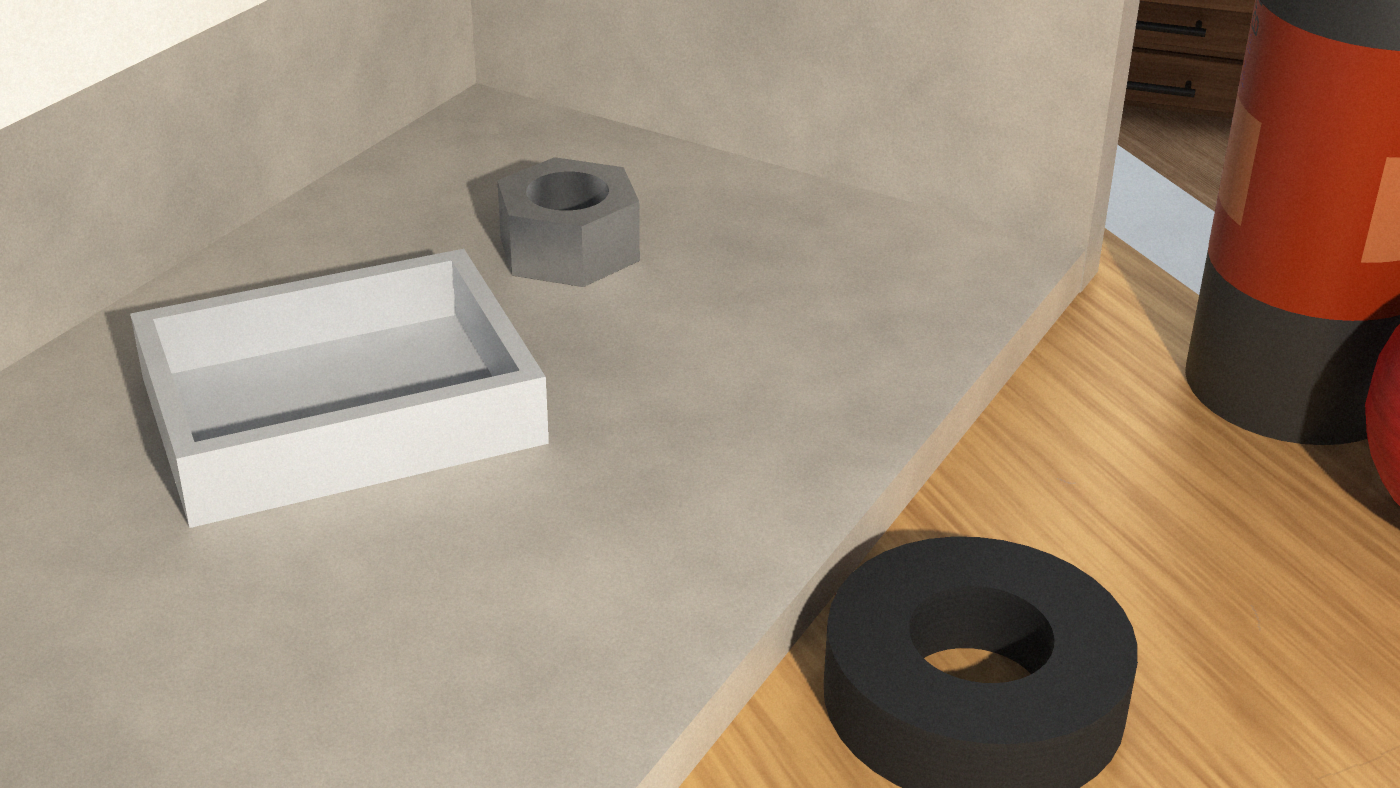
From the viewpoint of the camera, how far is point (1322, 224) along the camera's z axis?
461 mm

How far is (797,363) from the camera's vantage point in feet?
1.640

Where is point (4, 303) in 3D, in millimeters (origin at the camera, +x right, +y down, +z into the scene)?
(-186, -24, 487)

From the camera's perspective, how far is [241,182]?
0.555 m

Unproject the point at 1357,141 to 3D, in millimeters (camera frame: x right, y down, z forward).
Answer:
(161, -62, 446)

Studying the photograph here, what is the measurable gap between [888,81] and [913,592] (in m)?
0.203

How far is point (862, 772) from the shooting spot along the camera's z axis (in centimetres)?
39.5

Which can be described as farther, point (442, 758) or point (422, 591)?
point (422, 591)

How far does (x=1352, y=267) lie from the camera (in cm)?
46.5

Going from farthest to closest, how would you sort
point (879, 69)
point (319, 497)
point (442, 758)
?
point (879, 69), point (319, 497), point (442, 758)

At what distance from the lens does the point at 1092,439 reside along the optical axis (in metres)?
0.498

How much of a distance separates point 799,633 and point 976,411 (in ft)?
0.342

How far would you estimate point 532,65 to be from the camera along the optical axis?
0.631 metres

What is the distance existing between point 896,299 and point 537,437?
0.404 feet

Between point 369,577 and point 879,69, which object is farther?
point 879,69

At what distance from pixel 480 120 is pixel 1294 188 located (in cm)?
28.1

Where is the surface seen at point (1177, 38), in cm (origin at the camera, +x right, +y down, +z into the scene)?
(61.8, -46.0, 236.0)

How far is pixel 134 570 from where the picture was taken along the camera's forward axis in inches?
16.72

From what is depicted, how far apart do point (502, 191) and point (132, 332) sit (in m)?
0.113

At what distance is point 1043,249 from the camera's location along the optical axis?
0.553 m

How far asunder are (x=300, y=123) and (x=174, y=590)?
20.0 centimetres

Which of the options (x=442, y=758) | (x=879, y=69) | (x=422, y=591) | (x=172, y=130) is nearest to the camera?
(x=442, y=758)

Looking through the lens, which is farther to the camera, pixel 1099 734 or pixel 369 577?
pixel 369 577
